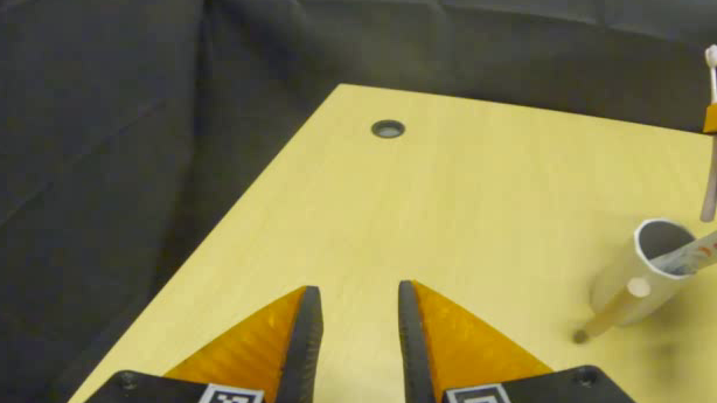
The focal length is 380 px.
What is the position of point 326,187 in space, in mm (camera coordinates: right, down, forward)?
(-46, -22, 529)

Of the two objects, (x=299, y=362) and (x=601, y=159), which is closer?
(x=299, y=362)

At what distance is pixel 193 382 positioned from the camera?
8.0cm

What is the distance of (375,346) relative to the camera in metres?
0.340

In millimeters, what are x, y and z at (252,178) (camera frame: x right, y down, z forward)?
(-324, -74, 1113)

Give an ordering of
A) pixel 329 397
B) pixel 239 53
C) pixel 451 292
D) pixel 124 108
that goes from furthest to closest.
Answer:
pixel 239 53 → pixel 124 108 → pixel 451 292 → pixel 329 397

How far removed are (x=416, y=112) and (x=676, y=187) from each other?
51.4 cm

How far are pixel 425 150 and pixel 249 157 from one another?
65.2 centimetres

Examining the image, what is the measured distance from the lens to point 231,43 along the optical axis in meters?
0.860

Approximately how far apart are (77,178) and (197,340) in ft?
1.783

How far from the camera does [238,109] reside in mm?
983

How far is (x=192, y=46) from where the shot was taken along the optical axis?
816 mm

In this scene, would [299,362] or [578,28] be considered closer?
[299,362]

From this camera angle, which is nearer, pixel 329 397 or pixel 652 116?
pixel 329 397

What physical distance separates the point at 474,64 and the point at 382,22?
0.725 ft

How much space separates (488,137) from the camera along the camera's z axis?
606 millimetres

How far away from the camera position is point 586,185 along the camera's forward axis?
49.2 centimetres

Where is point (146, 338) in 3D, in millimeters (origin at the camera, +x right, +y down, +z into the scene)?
(-226, 181, 337)

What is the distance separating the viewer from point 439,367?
0.100 m

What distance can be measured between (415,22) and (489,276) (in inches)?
22.90

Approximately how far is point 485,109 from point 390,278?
0.460 meters

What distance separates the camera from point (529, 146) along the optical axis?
578 mm

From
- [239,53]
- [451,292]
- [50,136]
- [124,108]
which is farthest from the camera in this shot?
[239,53]
